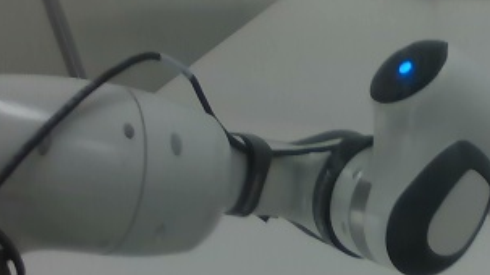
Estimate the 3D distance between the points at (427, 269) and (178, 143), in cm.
24.7
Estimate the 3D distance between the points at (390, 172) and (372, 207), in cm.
3.1
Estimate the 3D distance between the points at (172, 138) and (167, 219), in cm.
5.0
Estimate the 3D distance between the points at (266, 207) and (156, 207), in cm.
20.8
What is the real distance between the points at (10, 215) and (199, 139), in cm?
12.3
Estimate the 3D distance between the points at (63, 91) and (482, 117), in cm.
32.4
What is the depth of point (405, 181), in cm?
74.1
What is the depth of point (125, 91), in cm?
61.7
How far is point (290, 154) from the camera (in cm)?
80.5
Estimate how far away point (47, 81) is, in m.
0.588
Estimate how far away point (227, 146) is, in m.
0.641
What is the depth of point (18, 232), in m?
0.567
